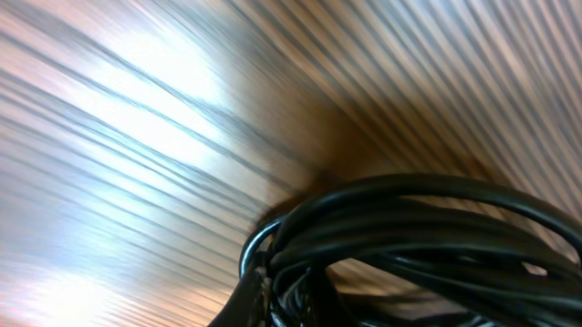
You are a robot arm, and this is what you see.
please estimate depth for the spot at (223,237)
Give it in millimetres. -> Its depth is about 102mm.
Work out which of the spot at (232,155) and the spot at (217,271) is closer to the camera. -> The spot at (232,155), it seems.
i need the depth for the spot at (551,253)
Give it in millimetres. -> I'd say 81mm.
Let me know the depth of the spot at (419,243). Give it in millimetres. -> 77mm or so.
Estimate how far from the lens the spot at (532,167) is. Give it in millimetres. -> Approximately 80mm.
If I'm looking through this camera, how far away is the spot at (233,267), in millimetres? -> Looks like 111mm.
What is the true 3D distance from the spot at (233,267) to the spot at (232,155), in millimetres? -> Around 51mm.
